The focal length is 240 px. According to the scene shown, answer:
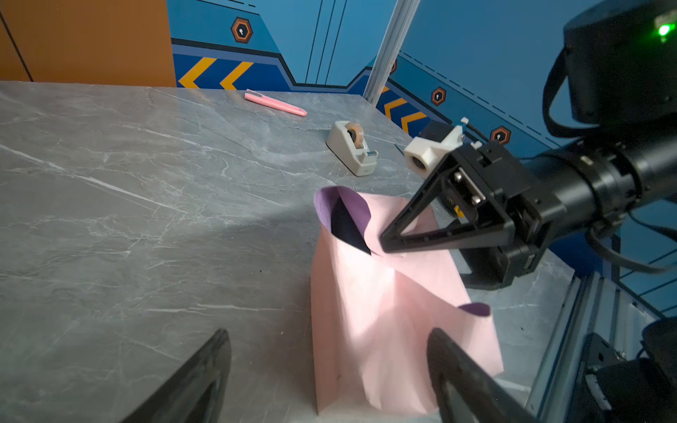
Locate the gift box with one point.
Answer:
(346, 227)

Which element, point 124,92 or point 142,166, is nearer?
point 142,166

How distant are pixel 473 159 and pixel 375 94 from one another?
2.440ft

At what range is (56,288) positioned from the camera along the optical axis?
0.208 metres

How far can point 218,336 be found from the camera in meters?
0.088

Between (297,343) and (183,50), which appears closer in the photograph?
(297,343)

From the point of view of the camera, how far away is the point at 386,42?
74.1 cm

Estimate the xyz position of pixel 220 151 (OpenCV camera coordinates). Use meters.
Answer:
(-0.182, -0.087, 0.395)

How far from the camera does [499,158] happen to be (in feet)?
0.526

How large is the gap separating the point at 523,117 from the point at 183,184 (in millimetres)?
707

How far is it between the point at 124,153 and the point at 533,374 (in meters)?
0.603

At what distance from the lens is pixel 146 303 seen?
22.1 cm

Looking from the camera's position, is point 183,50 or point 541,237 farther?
point 183,50

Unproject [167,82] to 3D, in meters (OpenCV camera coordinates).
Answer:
(-0.333, -0.239, 0.487)

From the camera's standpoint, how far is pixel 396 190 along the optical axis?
478mm

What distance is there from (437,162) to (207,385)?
9.11 inches

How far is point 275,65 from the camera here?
0.598 m

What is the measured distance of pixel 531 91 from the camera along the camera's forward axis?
533 millimetres
